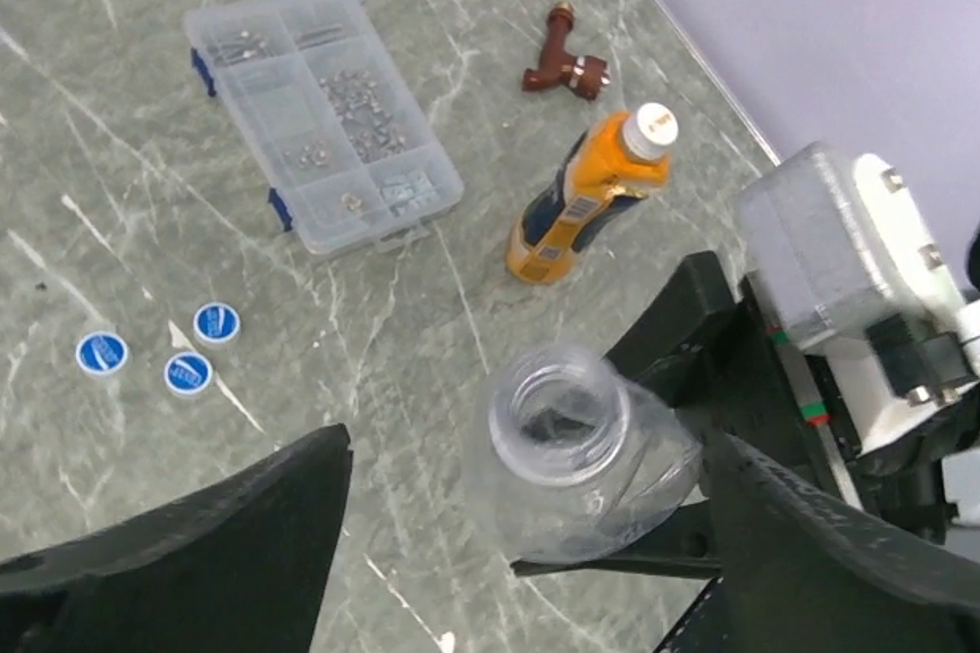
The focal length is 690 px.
Sliding a ruler held flat across the picture from its bottom edge upward, which of the orange bottle seen at <617, 162> or the blue cap seen at <99, 352> does the ruler reach first? Answer: The blue cap
With pixel rows counted downward from the top edge, which has the larger row number, the blue cap seen at <99, 352> or the white cap seen at <650, 124>? Answer: The blue cap
Suppose a hand passes sideways just in front of the lens, blocking the blue cap seen at <99, 352> later than the orange bottle seen at <617, 162>. From which side, right or left, did it enter? Answer: Right
If a tracker's offset is estimated x minus true x (rightward positive), and it put the estimate on the blue cap seen at <99, 352> when the truth was the white cap seen at <650, 124>, is the offset negative or positive? Answer: Negative
If the goal is to get the white cap seen at <650, 124> nearer the photo's vertical midline, should I tap its left or right side? Answer: Right
